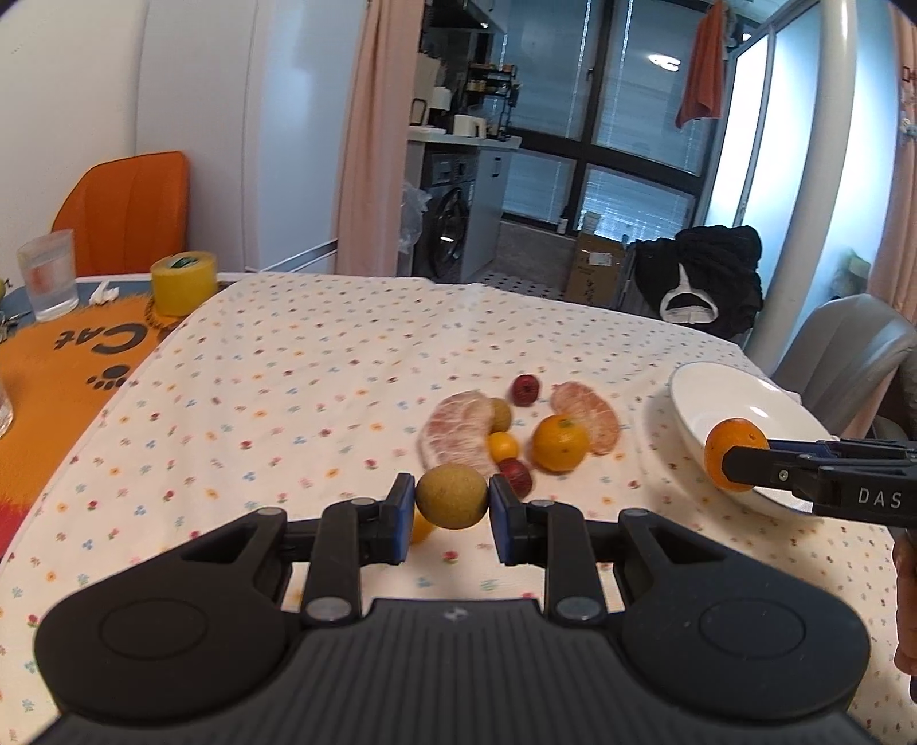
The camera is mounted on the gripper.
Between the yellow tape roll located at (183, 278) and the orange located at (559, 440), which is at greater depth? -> yellow tape roll
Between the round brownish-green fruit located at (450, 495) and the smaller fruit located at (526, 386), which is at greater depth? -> smaller fruit
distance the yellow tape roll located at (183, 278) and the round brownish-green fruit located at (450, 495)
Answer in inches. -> 15
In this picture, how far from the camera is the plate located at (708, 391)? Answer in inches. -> 14
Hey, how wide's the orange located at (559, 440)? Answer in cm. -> 4
